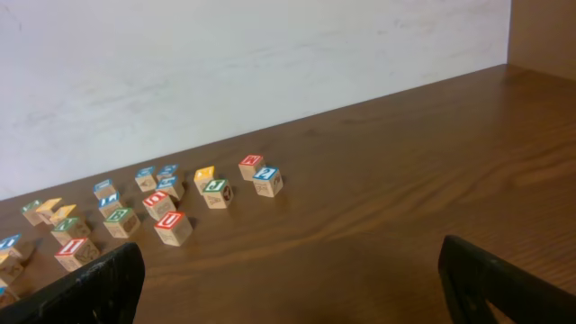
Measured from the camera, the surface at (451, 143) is 41.8 cm away.
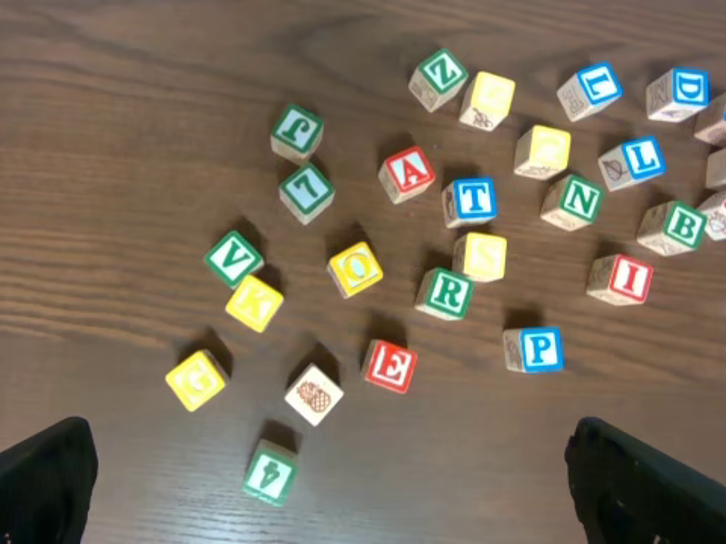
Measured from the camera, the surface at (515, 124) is 41.5 cm away.
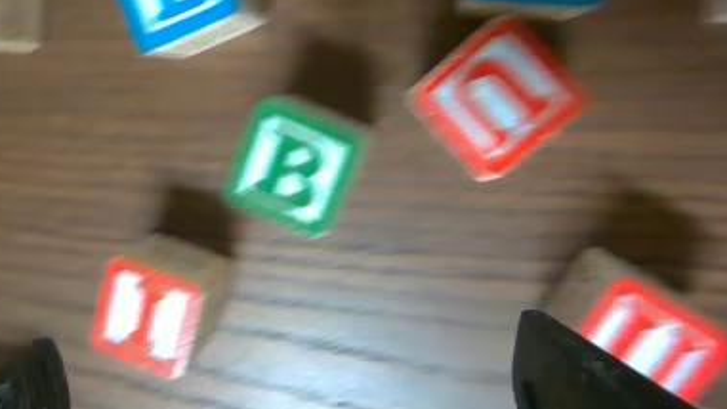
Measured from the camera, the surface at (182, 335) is 17.6 cm away.
